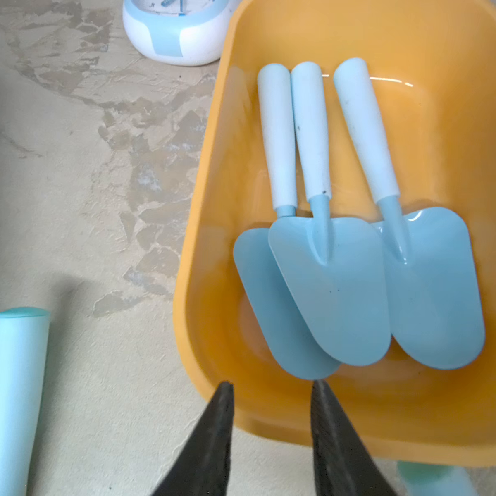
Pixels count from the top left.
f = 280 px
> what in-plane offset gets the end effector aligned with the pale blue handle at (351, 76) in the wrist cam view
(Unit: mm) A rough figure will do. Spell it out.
Fifty-five millimetres right, then one hundred millimetres up.
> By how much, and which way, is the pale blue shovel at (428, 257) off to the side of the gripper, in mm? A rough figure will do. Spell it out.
Ninety-five millimetres right.
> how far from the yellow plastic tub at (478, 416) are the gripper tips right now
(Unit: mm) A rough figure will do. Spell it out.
Ninety-five millimetres.
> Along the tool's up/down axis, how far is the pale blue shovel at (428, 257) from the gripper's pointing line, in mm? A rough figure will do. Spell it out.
Six millimetres up.
